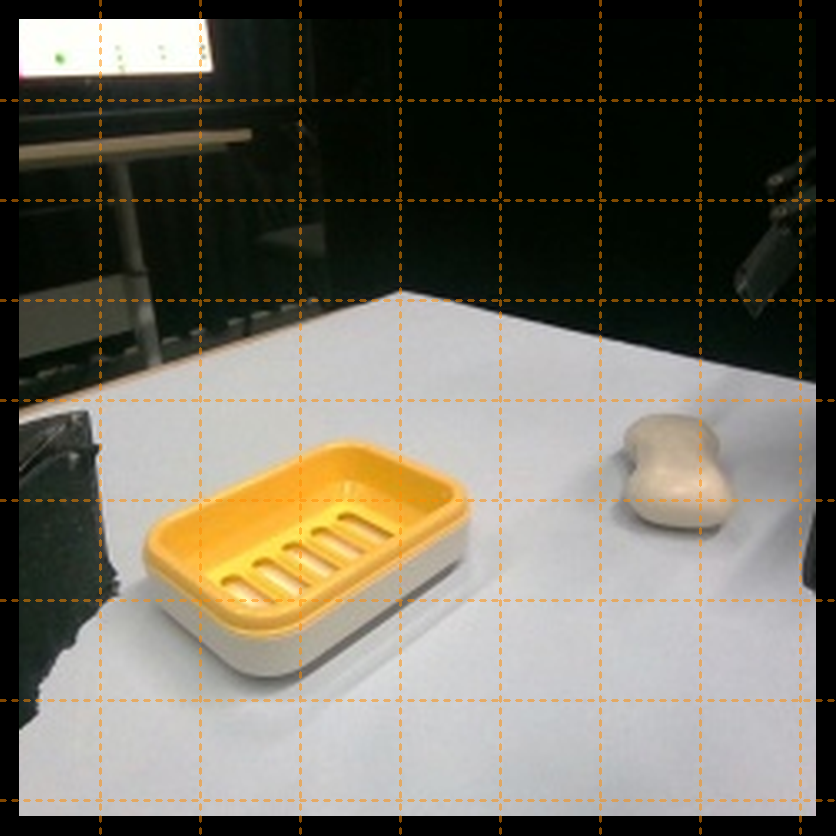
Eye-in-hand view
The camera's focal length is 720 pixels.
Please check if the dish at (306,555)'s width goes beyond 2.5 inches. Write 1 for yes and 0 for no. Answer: 1
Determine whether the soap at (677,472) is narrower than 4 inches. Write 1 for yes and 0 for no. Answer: 1
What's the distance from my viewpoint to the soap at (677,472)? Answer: 14.0 inches
